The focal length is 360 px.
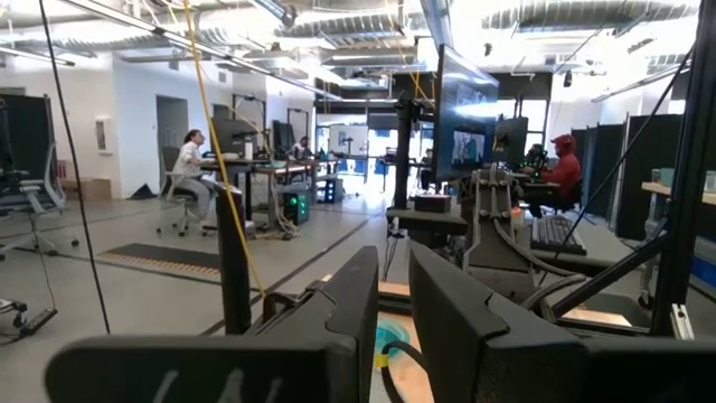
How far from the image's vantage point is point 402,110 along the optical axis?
4.216ft

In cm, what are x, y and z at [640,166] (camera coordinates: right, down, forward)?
(268.8, -37.6, 345.0)

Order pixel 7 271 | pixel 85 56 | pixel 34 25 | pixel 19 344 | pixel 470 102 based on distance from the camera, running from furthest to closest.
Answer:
1. pixel 85 56
2. pixel 34 25
3. pixel 7 271
4. pixel 19 344
5. pixel 470 102

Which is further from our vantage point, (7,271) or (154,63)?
(154,63)

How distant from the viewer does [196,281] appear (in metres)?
2.97

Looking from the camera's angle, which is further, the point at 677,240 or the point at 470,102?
the point at 470,102

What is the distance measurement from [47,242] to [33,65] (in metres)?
3.12

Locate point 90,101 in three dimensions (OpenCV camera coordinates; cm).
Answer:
(-414.5, -159.0, 548.3)

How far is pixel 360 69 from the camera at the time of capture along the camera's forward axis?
5254mm

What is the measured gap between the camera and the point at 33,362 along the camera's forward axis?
6.377 feet

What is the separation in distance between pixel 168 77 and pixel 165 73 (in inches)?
3.16

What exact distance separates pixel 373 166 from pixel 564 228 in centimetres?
420.3

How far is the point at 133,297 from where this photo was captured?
2.64 meters

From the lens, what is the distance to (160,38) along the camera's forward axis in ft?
15.03

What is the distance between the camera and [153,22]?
13.493 ft

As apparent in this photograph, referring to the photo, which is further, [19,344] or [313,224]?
[313,224]

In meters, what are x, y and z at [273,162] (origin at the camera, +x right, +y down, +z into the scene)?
(-1.047, -0.508, 4.342)

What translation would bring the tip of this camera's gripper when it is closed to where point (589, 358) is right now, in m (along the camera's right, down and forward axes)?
(0.012, -0.004, -0.075)

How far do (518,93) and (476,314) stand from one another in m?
5.78

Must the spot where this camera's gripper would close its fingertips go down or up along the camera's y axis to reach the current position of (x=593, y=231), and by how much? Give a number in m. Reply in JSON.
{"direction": "down", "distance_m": 0.078}

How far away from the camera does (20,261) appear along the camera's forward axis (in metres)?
3.31

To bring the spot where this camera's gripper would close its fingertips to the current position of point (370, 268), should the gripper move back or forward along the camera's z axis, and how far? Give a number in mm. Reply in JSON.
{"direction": "back", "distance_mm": 21}

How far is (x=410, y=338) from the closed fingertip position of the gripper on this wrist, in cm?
64.9

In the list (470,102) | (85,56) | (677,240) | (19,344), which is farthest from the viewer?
(85,56)

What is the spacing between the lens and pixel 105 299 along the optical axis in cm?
258.8

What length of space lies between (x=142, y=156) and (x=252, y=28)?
121.81 inches

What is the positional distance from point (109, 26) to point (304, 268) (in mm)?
4054
